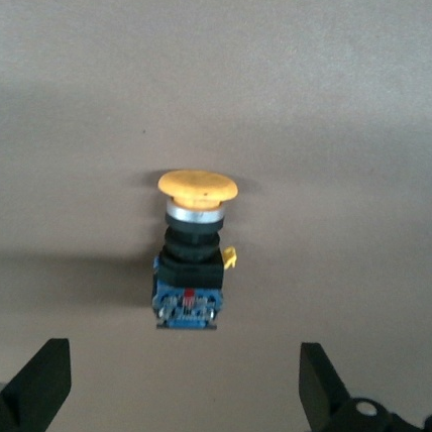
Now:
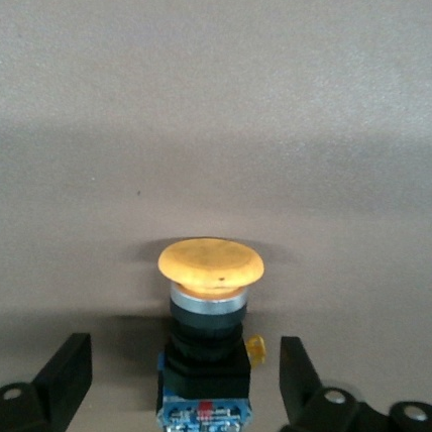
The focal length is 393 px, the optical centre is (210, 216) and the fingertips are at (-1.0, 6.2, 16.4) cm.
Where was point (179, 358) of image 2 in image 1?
[170, 257]
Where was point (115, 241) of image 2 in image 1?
[122, 170]
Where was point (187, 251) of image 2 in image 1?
[180, 176]
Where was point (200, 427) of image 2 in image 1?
[184, 310]
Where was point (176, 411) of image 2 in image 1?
[166, 297]
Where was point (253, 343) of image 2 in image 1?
[227, 252]
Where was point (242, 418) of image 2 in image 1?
[216, 305]
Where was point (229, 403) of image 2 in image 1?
[207, 293]
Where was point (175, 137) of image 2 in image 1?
[174, 89]
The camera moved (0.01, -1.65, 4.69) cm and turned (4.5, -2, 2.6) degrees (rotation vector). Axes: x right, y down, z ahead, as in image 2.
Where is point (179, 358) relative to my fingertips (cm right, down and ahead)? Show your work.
Same point in image 1: (170, 257)
Lens distortion: small
With the camera's turn undone = (170, 257) rotated by (-4.5, 2, -2.6) degrees = (186, 290)
Disparity in y = 290 − 358 = -68 px
Pixels from centre = 290 − 216 = 74 px
Depth = (focal length × move down − pixels from centre × move ahead) / disparity = (393 × (-1.65) − 74 × 4.69) / (-68) = (-648.45 − 347.06) / (-68) = -995.51 / (-68) = 14.6 cm
Right of the camera = (x − centre x) × depth / focal length = (179 − 210) × 14.6 / 393 = -1.2 cm
Down from the camera = (y − centre y) × depth / focal length = (358 − 216) × 14.6 / 393 = 5.3 cm
Offset = (right, down, depth) − fingertips = (-1.2, 5.3, 14.6) − (-1.0, 6.2, 16.4) = (-0.2, -0.9, -1.8) cm
Between the fingers? maybe
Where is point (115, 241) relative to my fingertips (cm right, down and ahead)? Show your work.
Same point in image 1: (122, 170)
Lens distortion: small
With the camera's turn undone = (122, 170) rotated by (-4.5, 2, -2.6) degrees = (135, 205)
Disparity in y = 205 − 241 = -36 px
Pixels from centre = 205 − 216 = -11 px
Depth = (focal length × move down − pixels from centre × move ahead) / disparity = (393 × (-1.65) − (-11) × 4.69) / (-36) = (-648.45 − (-51.59)) / (-36) = -596.86 / (-36) = 16.6 cm
Right of the camera = (x − centre x) × depth / focal length = (115 − 210) × 16.6 / 393 = -4.0 cm
Down from the camera = (y − centre y) × depth / focal length = (241 − 216) × 16.6 / 393 = 1.1 cm
Offset = (right, down, depth) − fingertips = (-4.0, 1.1, 16.6) − (-1.0, 6.2, 16.4) = (-3.0, -5.1, 0.2) cm
Between the fingers? no
